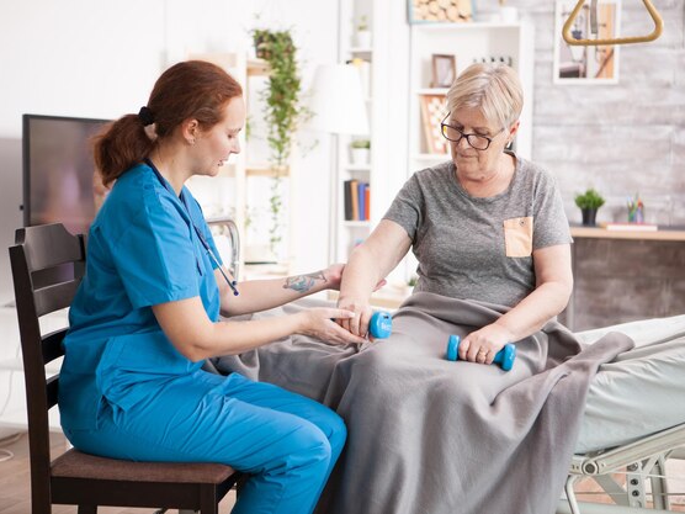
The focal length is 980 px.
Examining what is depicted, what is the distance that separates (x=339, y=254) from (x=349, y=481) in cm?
387

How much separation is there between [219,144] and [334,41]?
401 centimetres

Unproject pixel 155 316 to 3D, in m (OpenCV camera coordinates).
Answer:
(-0.34, 0.11, 1.79)

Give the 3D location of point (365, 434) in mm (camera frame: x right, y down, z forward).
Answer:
(44, 345, 1910)

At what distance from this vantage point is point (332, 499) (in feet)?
6.44

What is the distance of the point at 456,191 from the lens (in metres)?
2.32

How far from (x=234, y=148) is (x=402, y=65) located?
405 cm

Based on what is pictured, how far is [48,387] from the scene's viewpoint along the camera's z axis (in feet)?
5.98

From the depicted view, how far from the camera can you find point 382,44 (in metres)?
5.55

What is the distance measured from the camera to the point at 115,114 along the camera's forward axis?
13.9 feet

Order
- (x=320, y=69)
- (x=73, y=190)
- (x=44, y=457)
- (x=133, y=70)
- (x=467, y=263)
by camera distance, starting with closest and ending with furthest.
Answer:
1. (x=44, y=457)
2. (x=467, y=263)
3. (x=73, y=190)
4. (x=133, y=70)
5. (x=320, y=69)

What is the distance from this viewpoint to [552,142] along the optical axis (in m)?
5.79

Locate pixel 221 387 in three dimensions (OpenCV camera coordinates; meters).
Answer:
(-0.24, 0.26, 1.92)

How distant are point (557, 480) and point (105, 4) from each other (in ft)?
10.0

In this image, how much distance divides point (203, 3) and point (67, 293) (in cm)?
319

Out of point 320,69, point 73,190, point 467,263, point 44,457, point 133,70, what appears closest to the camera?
point 44,457

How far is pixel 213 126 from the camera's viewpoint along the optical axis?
1871 mm

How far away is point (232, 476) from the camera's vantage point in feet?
5.95

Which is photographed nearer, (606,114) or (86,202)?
(86,202)

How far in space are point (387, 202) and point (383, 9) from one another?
3.61 feet

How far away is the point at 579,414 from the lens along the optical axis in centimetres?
188

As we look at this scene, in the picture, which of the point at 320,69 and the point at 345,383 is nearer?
the point at 345,383

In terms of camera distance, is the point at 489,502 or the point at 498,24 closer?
the point at 489,502
